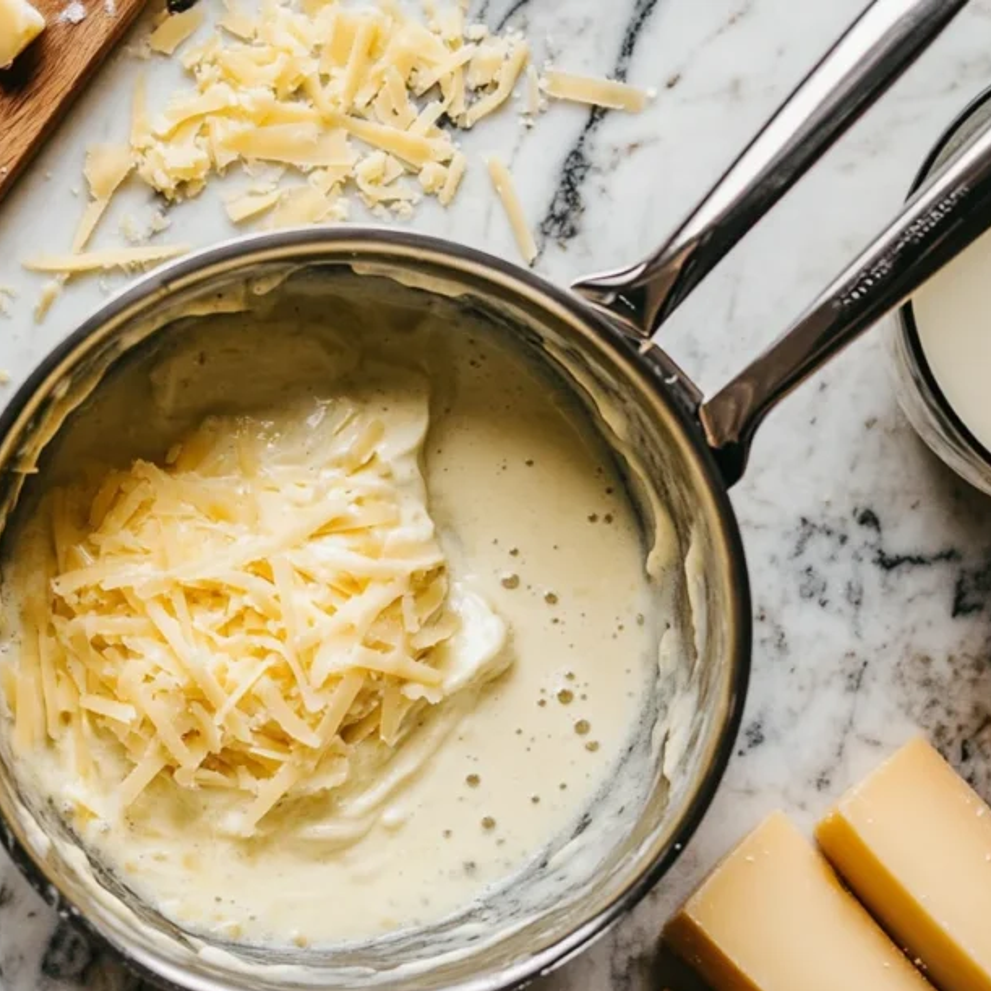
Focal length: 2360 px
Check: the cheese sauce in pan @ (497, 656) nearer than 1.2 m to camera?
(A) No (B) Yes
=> B
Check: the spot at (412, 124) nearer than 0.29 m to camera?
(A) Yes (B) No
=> B
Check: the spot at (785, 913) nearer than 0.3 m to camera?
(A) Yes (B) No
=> B
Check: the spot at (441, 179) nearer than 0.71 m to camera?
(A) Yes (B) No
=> A
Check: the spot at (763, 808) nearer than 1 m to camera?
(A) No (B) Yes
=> B
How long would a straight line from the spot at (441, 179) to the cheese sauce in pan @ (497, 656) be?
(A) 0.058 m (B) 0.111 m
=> B
